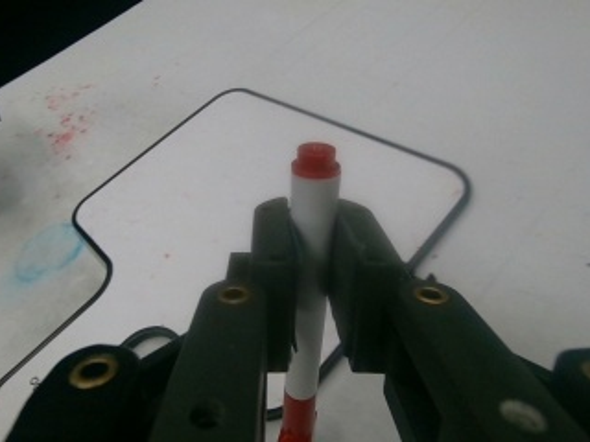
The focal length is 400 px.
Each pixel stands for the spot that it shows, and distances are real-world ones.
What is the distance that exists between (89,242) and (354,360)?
0.215 m

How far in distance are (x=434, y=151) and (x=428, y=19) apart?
15.2 centimetres

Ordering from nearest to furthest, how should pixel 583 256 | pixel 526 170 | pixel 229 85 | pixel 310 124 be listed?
pixel 583 256
pixel 526 170
pixel 310 124
pixel 229 85

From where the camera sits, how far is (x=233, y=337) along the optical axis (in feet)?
0.198

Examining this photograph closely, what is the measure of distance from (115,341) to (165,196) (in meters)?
0.096

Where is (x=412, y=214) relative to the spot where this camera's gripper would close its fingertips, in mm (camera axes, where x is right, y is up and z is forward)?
(54, 10, 89)

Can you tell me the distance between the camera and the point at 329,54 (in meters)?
0.320

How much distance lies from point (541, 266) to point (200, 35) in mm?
364

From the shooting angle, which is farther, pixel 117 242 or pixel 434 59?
pixel 434 59

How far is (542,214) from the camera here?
19.1 cm

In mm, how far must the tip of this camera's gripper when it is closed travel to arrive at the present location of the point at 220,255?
109

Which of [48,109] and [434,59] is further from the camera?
[48,109]

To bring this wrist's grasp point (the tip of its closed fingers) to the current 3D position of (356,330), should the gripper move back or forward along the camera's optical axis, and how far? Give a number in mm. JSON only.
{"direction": "back", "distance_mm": 34}

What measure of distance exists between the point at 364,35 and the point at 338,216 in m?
0.279

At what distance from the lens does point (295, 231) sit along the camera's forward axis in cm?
9.4

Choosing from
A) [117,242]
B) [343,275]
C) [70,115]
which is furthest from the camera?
[70,115]

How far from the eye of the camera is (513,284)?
17.3cm

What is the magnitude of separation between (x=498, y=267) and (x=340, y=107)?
148 millimetres

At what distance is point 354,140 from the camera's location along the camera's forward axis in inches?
9.64

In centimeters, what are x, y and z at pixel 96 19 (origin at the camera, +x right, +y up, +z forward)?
(-42.1, 42.9, 82.5)

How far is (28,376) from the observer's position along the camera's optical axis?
0.191m

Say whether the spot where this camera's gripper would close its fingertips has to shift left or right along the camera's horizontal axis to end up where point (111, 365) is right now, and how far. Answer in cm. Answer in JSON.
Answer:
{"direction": "left", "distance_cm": 3.0}

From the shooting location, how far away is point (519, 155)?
215mm

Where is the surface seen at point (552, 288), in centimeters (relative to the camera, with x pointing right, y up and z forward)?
(10.5, -2.8, 16.9)

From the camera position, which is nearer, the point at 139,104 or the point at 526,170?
the point at 526,170

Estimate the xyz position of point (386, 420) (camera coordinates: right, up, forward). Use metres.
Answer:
(0.034, -0.074, 0.150)

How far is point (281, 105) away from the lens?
286mm
